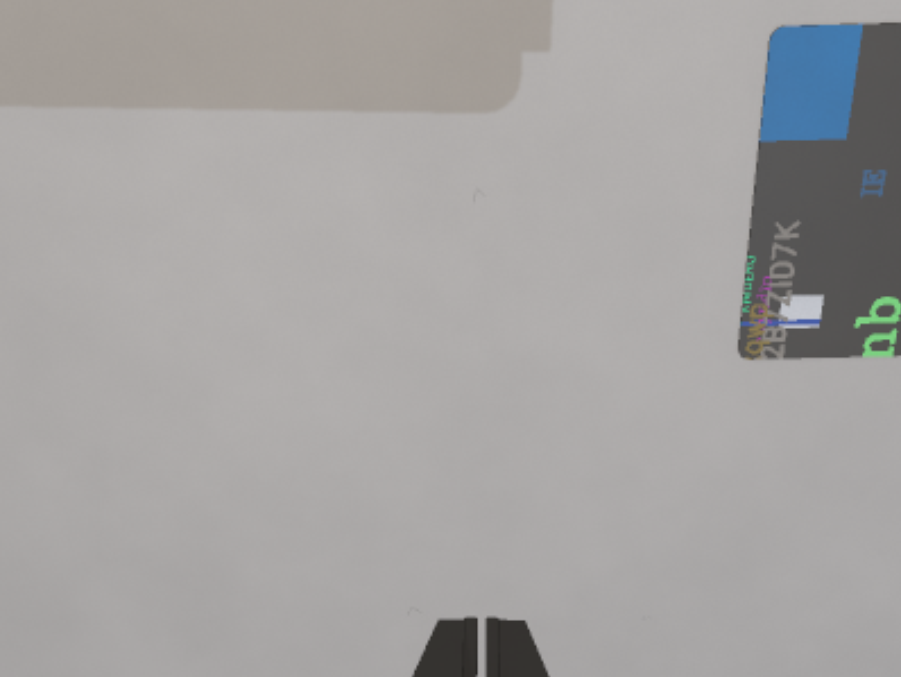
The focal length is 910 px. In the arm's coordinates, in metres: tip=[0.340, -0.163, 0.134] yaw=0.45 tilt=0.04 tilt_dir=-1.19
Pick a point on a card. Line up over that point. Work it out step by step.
Card: at (863, 184)
Spot straight below the gripper: (487, 234)
Offset right in the image ≈ 0.092 m
Offset up in the image ≈ 0.014 m
Image right, in the arm's axes = (cos(yaw), sin(yaw)) = (cos(0.45), sin(0.45)) = (0.900, 0.435)
Image up, in the arm's axes = (-sin(yaw), cos(yaw)) = (-0.435, 0.900)
Move = offset right × image right + offset up × image up = 0.092 × (0.900, 0.435) + 0.014 × (-0.435, 0.900) = (0.077, 0.053) m
Target = tip + move = (0.340, -0.163) + (0.077, 0.053) = (0.417, -0.110) m
Distance to move = √(0.077² + 0.053²) = 0.093 m
Already lined up (within 0.02 m)? 0.093 ≥ 0.02, so no
